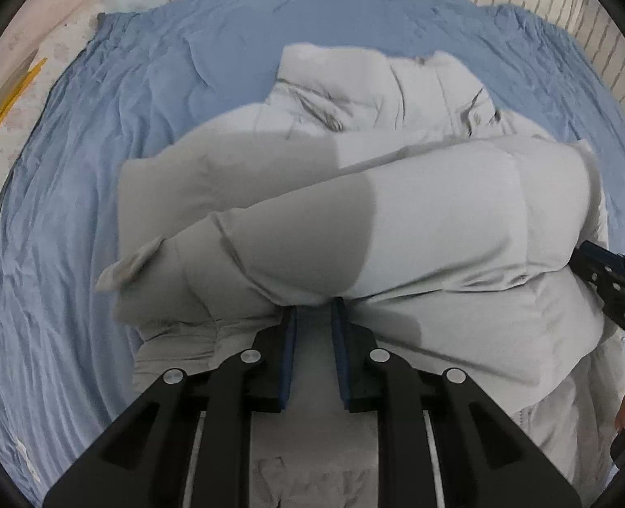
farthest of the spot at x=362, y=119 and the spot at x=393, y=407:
The spot at x=362, y=119.
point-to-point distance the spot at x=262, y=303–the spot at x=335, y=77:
17.7 centimetres.
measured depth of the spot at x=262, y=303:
10.9 centimetres.
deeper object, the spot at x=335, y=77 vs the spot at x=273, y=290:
The spot at x=335, y=77.
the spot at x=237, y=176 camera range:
14.8 centimetres.
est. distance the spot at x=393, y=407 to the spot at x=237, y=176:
14.5 centimetres.
